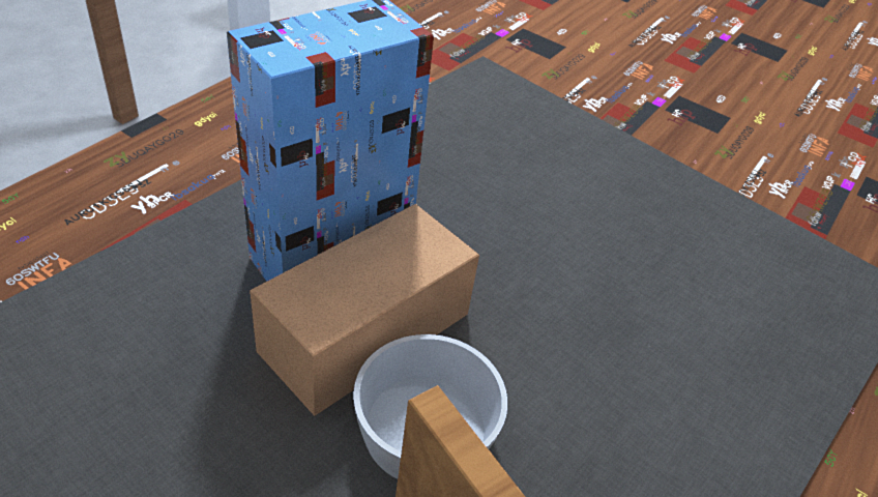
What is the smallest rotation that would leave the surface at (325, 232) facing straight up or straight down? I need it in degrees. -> about 90 degrees
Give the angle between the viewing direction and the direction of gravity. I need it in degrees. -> about 46 degrees
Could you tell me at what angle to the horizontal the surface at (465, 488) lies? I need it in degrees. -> about 89 degrees
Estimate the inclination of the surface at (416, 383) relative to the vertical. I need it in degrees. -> about 89 degrees
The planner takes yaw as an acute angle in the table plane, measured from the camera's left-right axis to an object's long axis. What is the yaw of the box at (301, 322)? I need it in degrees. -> about 43 degrees
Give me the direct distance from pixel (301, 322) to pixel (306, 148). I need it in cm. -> about 9.4 centimetres
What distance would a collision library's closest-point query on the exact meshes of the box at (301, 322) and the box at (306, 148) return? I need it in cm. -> about 0.9 centimetres
